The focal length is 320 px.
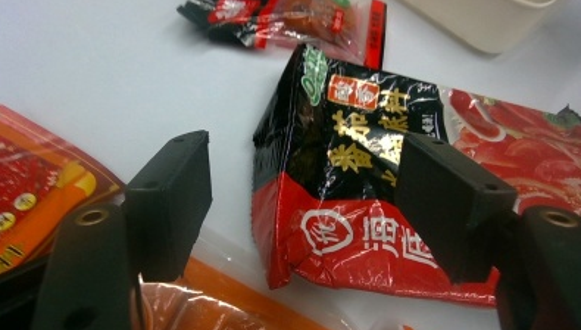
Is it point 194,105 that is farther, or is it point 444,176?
point 194,105

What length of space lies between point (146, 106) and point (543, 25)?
1.264 feet

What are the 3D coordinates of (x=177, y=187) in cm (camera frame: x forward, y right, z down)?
(7.7, -2.7, 0.6)

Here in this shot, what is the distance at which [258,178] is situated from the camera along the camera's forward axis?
0.171 metres

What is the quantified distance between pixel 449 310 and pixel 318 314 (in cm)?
6.8

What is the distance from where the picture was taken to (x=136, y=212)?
71 mm

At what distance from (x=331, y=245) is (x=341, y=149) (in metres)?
0.061

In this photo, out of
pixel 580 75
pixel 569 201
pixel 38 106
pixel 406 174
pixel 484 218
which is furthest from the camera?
pixel 580 75

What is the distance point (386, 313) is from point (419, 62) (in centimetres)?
20.0

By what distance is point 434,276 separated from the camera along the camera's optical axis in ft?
0.470

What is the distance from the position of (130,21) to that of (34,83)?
0.082 meters

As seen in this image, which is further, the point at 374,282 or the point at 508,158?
the point at 508,158

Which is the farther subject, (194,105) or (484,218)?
(194,105)

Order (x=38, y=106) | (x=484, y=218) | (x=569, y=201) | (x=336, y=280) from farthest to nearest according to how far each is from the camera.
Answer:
(x=38, y=106), (x=569, y=201), (x=336, y=280), (x=484, y=218)

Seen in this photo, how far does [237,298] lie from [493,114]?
181mm

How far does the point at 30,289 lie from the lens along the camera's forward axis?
0.062m

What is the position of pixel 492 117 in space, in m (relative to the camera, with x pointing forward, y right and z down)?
(0.194, 0.122, -0.029)

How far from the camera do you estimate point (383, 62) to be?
258mm

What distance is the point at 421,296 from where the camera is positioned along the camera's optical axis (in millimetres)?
138

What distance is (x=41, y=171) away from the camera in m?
0.157

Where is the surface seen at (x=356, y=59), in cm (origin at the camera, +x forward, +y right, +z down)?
(23.5, 4.8, -7.7)

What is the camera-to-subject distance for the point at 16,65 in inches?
7.89

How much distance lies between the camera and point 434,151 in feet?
0.298
